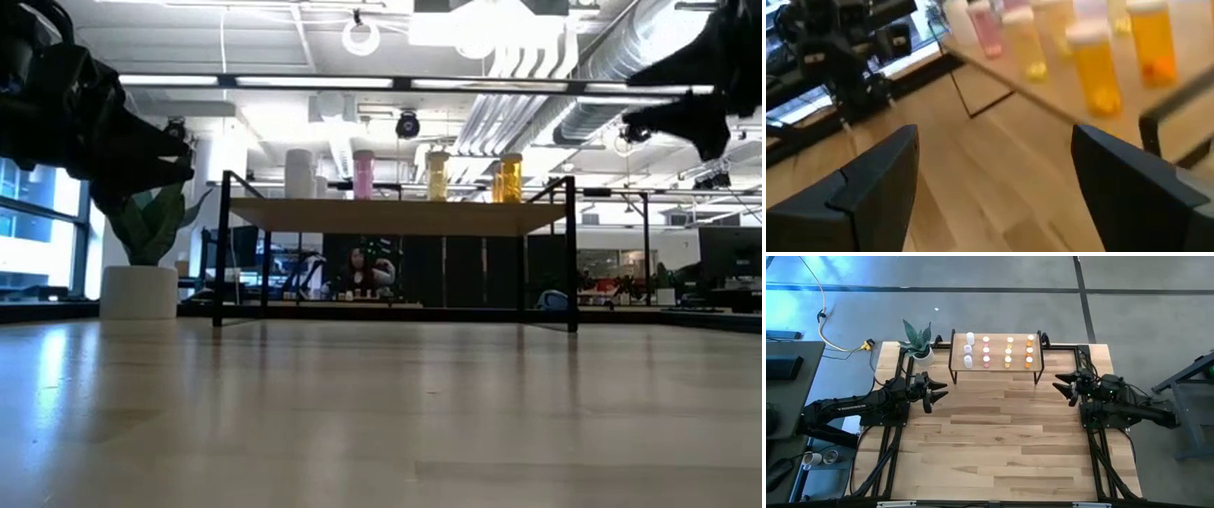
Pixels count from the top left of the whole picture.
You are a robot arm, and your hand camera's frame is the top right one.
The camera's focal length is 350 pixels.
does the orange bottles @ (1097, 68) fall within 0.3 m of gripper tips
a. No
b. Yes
b
